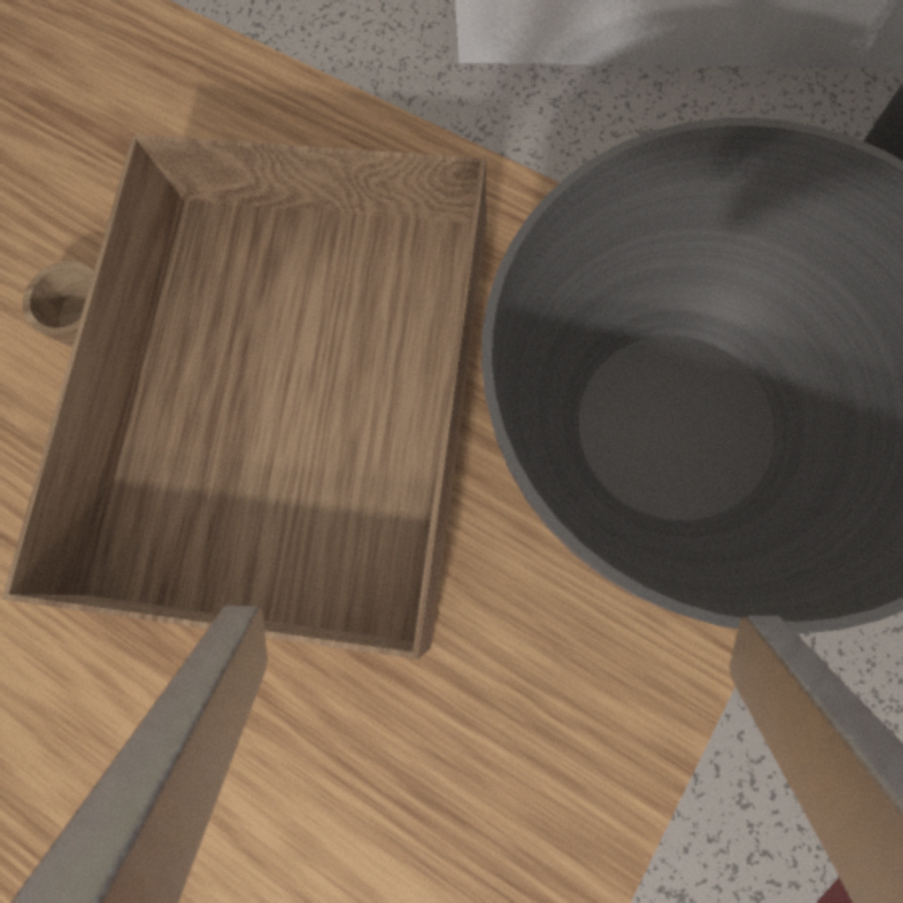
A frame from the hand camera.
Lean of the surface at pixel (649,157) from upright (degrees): 4
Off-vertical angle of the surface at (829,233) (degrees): 18
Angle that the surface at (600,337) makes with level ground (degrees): 50
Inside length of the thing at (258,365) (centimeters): 20
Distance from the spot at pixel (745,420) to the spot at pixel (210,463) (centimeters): 25
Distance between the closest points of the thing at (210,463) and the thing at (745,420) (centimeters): 2
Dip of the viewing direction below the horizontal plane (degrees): 76
